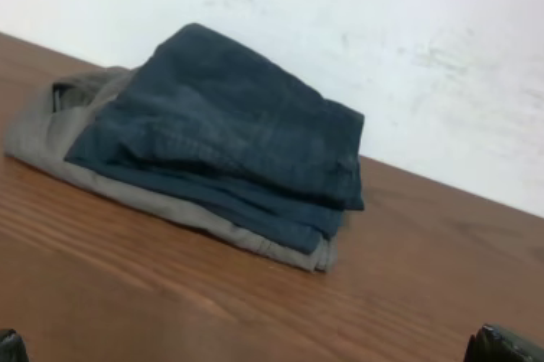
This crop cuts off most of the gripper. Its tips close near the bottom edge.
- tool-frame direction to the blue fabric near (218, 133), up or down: down
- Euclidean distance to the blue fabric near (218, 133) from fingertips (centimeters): 31
